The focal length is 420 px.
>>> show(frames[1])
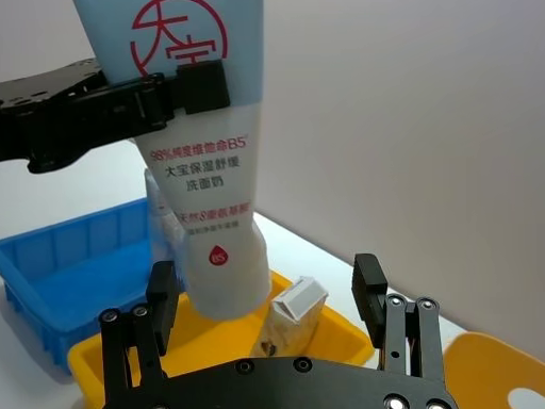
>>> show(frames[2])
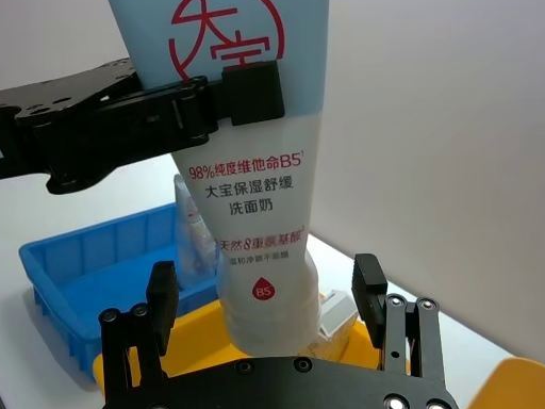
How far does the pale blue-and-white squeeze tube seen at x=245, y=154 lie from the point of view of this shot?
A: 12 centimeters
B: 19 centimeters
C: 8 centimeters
A
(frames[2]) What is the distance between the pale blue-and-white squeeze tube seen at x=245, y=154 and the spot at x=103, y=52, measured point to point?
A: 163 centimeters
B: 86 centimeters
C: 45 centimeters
B
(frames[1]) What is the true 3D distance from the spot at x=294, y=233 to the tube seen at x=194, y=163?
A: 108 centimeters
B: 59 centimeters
B
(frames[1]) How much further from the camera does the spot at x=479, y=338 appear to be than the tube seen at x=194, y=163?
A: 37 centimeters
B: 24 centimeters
B
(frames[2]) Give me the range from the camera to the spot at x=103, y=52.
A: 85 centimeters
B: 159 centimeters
A
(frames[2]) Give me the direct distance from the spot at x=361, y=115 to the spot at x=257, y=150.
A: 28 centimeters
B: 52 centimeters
B
